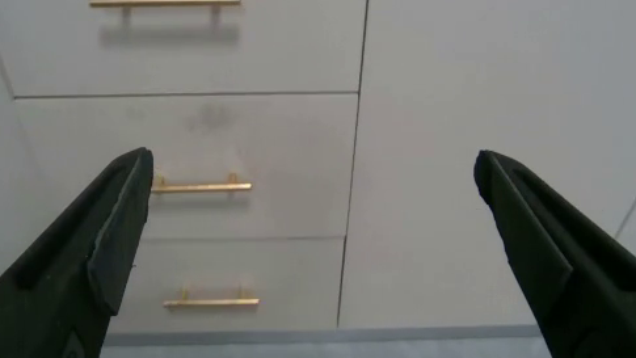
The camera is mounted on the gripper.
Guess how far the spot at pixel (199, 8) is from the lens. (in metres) Around 0.447 metres.
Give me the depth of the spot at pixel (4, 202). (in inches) Around 22.0 inches.
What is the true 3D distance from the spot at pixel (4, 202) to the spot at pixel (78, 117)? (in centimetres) Around 18.5 centimetres.
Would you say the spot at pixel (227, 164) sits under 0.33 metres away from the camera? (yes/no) No.
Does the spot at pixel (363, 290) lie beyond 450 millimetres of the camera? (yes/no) Yes.
